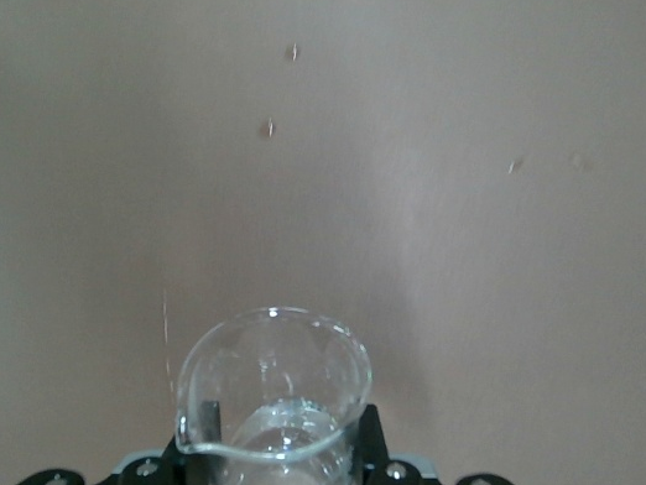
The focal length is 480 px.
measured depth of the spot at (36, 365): 215 mm
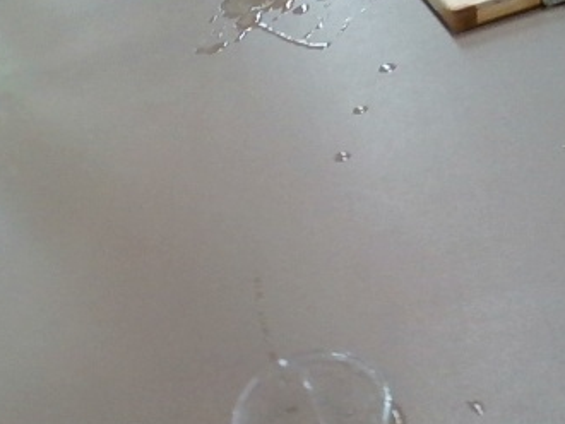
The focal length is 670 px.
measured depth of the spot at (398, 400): 255 mm
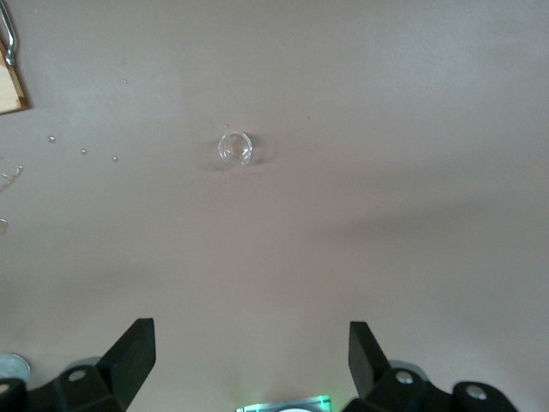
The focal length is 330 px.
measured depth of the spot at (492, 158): 561 mm
